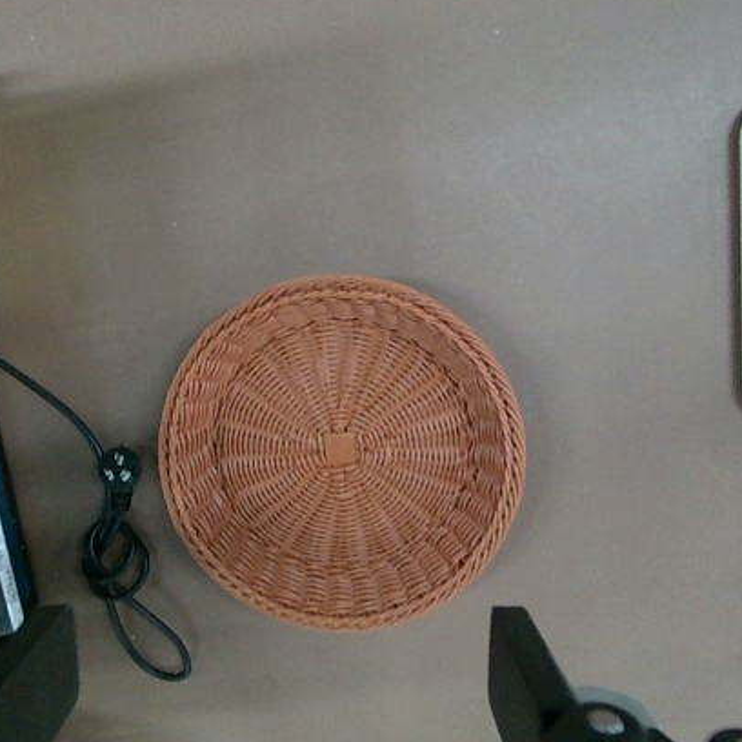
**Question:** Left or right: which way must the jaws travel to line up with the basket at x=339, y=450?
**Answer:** Right.

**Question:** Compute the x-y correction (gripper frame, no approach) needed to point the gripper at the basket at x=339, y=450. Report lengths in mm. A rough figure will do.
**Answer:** Right 13mm / down 71mm.

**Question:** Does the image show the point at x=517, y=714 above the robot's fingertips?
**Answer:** No.

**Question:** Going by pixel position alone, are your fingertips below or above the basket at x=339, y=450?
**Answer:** Below.

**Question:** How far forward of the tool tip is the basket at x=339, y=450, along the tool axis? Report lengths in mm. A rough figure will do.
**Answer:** 430mm.

